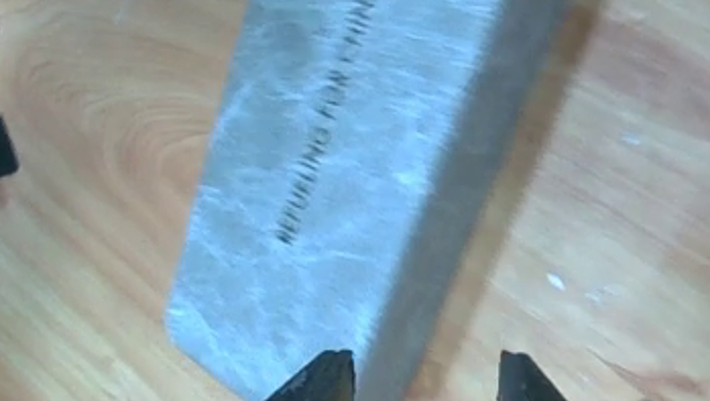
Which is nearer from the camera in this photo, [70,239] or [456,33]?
[456,33]

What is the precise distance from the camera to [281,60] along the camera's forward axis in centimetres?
21.6

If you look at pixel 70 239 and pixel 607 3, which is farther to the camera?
pixel 70 239

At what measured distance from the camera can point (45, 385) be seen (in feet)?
1.140

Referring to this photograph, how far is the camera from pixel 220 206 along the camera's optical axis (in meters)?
0.234

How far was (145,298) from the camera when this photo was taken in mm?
307

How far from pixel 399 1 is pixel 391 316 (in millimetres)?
73

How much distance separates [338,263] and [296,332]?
0.078ft

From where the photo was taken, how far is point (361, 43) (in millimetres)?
202

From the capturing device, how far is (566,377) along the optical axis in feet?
0.710

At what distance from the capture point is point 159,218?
0.982 ft

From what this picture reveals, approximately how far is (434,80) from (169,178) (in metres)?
0.129

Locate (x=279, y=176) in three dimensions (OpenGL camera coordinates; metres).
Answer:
(-0.018, 0.006, -0.220)

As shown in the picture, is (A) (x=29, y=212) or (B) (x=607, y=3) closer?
(B) (x=607, y=3)

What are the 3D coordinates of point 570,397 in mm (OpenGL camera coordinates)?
(55, -50, -216)

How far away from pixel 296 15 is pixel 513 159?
6.3cm

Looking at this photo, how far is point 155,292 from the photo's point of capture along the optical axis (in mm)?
304

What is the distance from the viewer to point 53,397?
345 mm

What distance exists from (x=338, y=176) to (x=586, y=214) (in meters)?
0.061

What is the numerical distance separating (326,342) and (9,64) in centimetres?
18.8

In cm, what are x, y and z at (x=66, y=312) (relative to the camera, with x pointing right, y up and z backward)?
(-10.5, -4.2, -33.4)
